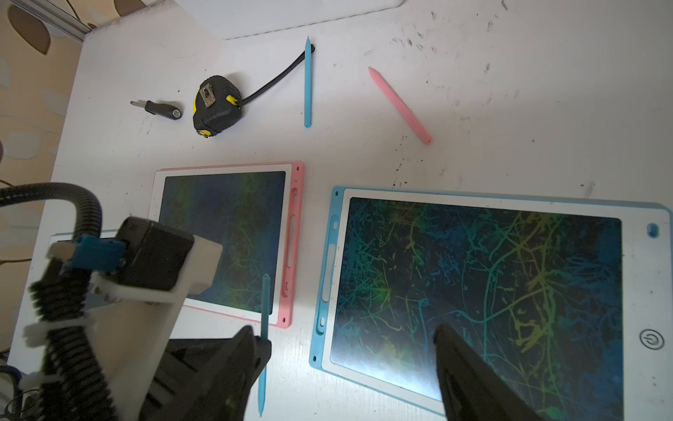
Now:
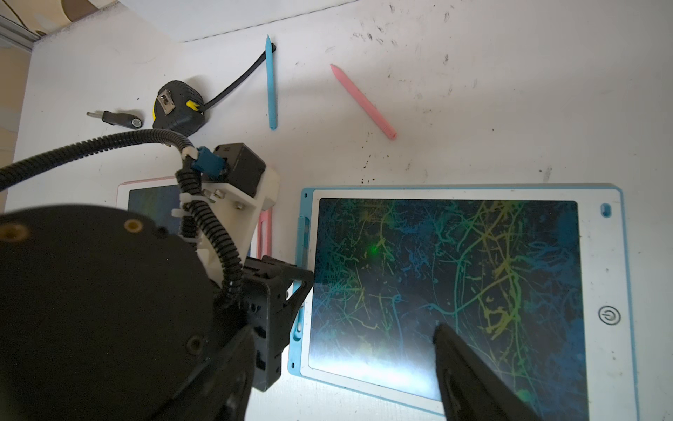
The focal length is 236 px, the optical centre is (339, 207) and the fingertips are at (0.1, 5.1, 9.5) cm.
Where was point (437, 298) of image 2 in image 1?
[466, 305]
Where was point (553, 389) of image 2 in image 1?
[586, 409]
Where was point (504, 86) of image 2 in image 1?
[547, 98]
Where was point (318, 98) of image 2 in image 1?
[354, 100]
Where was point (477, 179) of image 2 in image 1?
[514, 189]
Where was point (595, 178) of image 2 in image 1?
[642, 195]
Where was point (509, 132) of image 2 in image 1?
[550, 144]
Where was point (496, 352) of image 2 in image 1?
[525, 365]
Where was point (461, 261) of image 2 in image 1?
[493, 270]
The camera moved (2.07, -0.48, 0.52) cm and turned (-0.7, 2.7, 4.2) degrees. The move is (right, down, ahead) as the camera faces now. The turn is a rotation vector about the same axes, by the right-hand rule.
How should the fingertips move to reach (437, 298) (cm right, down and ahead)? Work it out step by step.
Same point in image 1: (466, 305)
Lens distortion: small
Without the rotation = (466, 305) rotated by (0.7, -2.7, -4.2) degrees = (458, 290)
Shift in x = 458 - 437 = 21 px
Pixels from centre = 458 - 339 = 119 px
Depth = (focal length * move right - pixels from centre * move ahead) / shift = (236 * 2.07 - 119 * 0.52) / 21 = (488.52 - 61.88) / 21 = 426.64 / 21 = 20.3 cm
Right of the camera: about 8.5 cm
Down from the camera: about 7.3 cm
Offset = (right, down, depth) - fingertips = (8.5, 7.3, 20.3) - (0.1, 5.1, 9.5) = (8.4, 2.2, 10.8) cm
Between the fingers? no
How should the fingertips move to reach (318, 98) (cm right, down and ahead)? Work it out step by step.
Same point in image 1: (354, 100)
Lens distortion: small
Without the rotation = (354, 100) rotated by (0.7, -2.7, -4.2) degrees = (335, 96)
Shift in x = 335 - 318 = 17 px
Pixels from centre = 335 - 339 = -4 px
Depth = (focal length * move right - pixels from centre * move ahead) / shift = (236 * 2.07 - (-4) * 0.52) / 17 = (488.52 - (-2.08)) / 17 = 490.6 / 17 = 28.9 cm
Right of the camera: about -2.6 cm
Down from the camera: about -12.4 cm
Offset = (right, down, depth) - fingertips = (-2.6, -12.4, 28.9) - (0.1, 5.1, 9.5) = (-2.7, -17.5, 19.4) cm
Between the fingers? no
